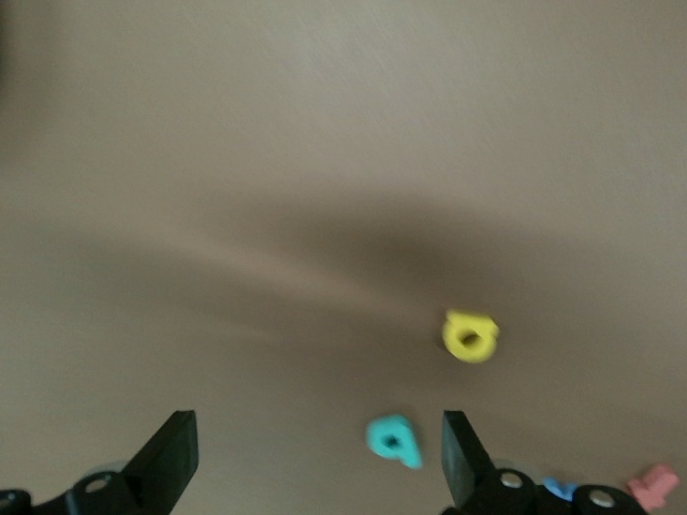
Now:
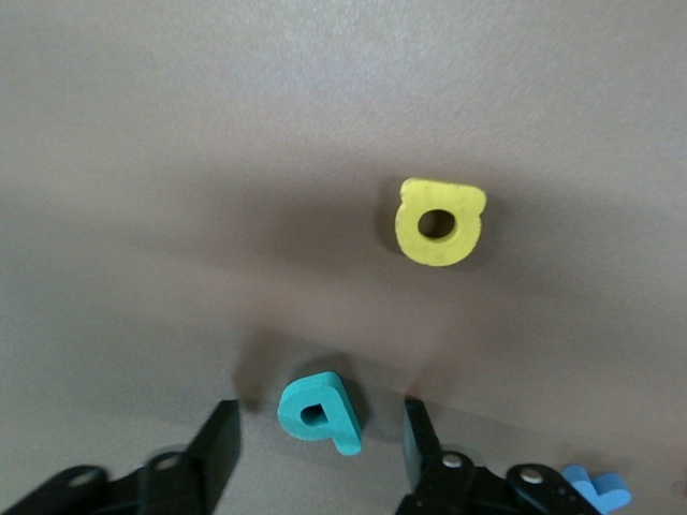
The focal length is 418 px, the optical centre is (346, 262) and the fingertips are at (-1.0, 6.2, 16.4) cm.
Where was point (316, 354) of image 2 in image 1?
[393, 406]
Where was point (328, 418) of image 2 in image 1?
[400, 445]
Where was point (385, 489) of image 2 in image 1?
[434, 493]
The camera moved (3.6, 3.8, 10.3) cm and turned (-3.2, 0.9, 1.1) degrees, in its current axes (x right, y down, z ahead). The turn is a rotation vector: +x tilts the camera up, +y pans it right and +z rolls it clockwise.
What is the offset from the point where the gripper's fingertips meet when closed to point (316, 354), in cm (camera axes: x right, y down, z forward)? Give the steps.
Match in image 1: (393, 406)
Lens distortion: small
Corrected for the turn = (393, 406) rotated by (3.2, -0.9, -1.1) degrees = (388, 379)
Disparity in x = 388 - 316 = 72 px
Pixels from centre = 388 - 346 = 42 px
Depth = (focal length · move right - pixels from centre · move ahead) / disparity = (418 · 3.6 - 42 · 10.3) / 72 = (1504.8 - 432.6) / 72 = 1072.2 / 72 = 14.9 cm
Right of the camera = (x - centre x) · depth / focal length = (316 - 346) · 14.9 / 418 = -1.1 cm
Down from the camera = (y - centre y) · depth / focal length = (354 - 262) · 14.9 / 418 = 3.3 cm
Offset = (right, down, depth) - fingertips = (-1.1, 3.3, 14.9) - (-1.0, 6.2, 16.4) = (-0.1, -2.9, -1.5) cm
Between the fingers? no
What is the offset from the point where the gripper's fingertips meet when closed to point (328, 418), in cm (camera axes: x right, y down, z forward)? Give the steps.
Match in image 1: (400, 445)
Lens distortion: small
Corrected for the turn = (400, 445) rotated by (3.2, -0.9, -1.1) degrees = (395, 417)
Disparity in x = 395 - 328 = 67 px
Pixels from centre = 395 - 346 = 49 px
Depth = (focal length · move right - pixels from centre · move ahead) / disparity = (418 · 3.6 - 49 · 10.3) / 67 = (1504.8 - 504.7) / 67 = 1000.1 / 67 = 14.9 cm
Right of the camera = (x - centre x) · depth / focal length = (328 - 346) · 14.9 / 418 = -0.6 cm
Down from the camera = (y - centre y) · depth / focal length = (418 - 262) · 14.9 / 418 = 5.6 cm
Offset = (right, down, depth) - fingertips = (-0.6, 5.6, 14.9) - (-1.0, 6.2, 16.4) = (0.4, -0.6, -1.5) cm
Between the fingers? yes
